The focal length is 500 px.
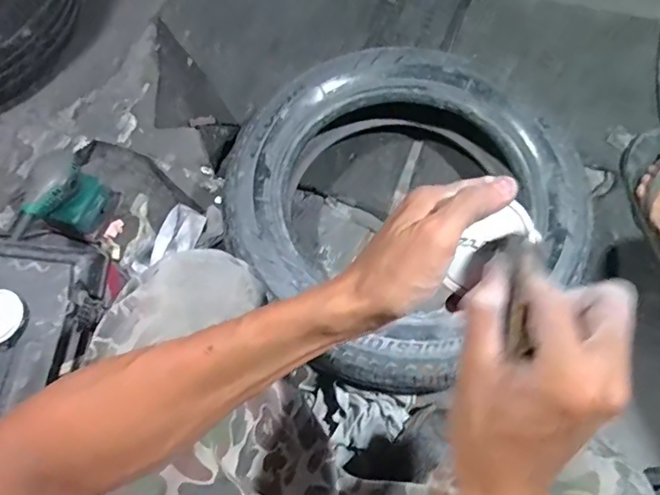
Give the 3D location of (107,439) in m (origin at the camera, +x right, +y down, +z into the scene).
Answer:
(-0.134, 0.115, 0.296)

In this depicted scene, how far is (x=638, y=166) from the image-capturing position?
89.5cm

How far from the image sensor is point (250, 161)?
2.461 feet

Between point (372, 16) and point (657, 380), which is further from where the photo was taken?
point (372, 16)

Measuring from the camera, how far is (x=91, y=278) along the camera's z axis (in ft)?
2.114

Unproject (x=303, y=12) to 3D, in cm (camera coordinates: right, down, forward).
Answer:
(-5.7, -50.4, 107.7)

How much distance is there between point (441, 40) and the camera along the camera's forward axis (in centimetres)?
103.7

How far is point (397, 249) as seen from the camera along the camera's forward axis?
292 millimetres

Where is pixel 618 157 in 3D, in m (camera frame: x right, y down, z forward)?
(0.517, -0.162, 0.928)

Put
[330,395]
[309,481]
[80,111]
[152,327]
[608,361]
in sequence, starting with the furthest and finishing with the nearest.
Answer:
[80,111] → [330,395] → [309,481] → [152,327] → [608,361]

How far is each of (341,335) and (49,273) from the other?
48.2 cm

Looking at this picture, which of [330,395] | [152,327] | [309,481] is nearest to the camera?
[152,327]

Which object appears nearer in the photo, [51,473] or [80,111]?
[51,473]

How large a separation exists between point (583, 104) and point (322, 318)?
35.35 inches

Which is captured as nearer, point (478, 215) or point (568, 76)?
point (478, 215)

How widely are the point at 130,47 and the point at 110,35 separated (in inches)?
2.39

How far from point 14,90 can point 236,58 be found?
1.469ft

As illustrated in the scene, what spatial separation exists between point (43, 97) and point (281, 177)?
24.22 inches

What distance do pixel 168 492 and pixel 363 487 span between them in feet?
0.682

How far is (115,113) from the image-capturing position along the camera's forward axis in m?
0.982

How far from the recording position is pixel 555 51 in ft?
3.435

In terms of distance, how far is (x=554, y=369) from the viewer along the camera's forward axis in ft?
0.828

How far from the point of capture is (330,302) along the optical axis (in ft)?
0.987
